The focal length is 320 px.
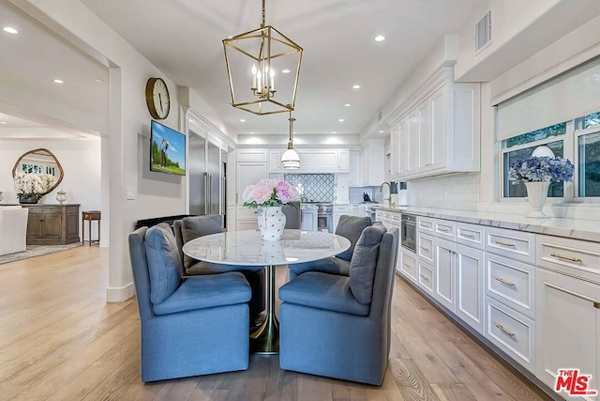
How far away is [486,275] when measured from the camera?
2184 millimetres

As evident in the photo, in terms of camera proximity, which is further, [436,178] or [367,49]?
[436,178]

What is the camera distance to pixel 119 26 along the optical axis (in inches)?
117

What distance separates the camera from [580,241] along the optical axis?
1455mm

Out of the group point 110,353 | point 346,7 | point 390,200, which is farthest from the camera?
point 390,200

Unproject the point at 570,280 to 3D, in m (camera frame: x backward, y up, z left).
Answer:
(-1.51, -0.38, -1.29)

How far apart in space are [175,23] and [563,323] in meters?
3.59

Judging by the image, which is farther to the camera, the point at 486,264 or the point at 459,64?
the point at 459,64

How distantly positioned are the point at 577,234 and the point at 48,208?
359 inches

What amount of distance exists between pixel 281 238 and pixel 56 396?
1600 millimetres

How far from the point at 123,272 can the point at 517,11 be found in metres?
4.13

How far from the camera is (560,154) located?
8.00ft

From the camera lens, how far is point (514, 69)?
2832 mm

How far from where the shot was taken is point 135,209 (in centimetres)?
349

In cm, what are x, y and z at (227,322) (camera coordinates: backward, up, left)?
(-188, -73, 43)

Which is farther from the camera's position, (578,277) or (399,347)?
(399,347)

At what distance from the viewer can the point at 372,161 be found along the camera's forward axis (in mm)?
7207

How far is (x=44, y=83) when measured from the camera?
4480 millimetres

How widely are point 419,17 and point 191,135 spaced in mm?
3622

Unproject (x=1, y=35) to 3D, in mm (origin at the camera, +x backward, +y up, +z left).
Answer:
(-3098, 1621, 2934)

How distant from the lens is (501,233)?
2.04 m

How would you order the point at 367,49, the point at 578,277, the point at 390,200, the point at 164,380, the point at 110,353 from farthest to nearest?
the point at 390,200, the point at 367,49, the point at 110,353, the point at 164,380, the point at 578,277

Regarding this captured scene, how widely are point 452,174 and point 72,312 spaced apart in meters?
4.22
